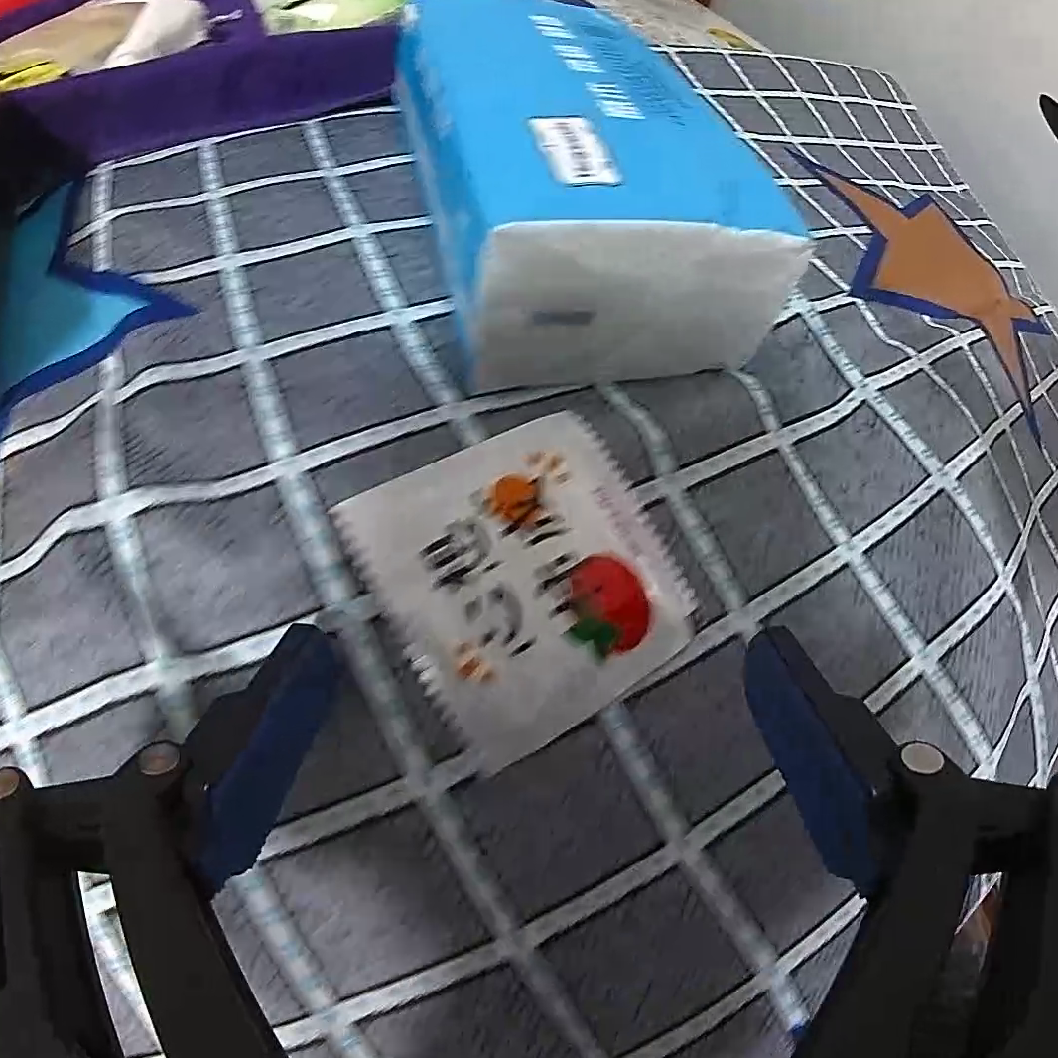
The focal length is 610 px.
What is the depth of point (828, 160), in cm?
29.1
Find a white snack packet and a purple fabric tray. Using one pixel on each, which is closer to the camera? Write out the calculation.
White snack packet: at (525, 577), depth ≈ 12.9 cm
Purple fabric tray: at (243, 79), depth ≈ 17.6 cm
Depths: 12.9 < 17.6
Answer: white snack packet
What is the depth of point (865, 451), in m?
0.17
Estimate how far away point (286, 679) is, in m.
0.09
